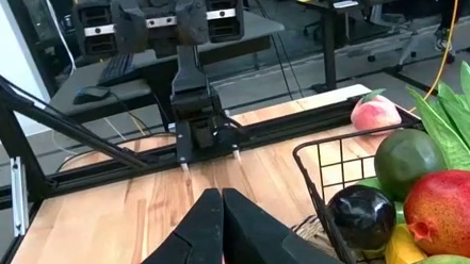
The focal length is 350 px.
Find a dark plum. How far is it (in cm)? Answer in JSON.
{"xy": [361, 213], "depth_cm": 31.9}
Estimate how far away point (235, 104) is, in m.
3.142
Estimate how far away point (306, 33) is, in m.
3.704
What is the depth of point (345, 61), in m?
3.462
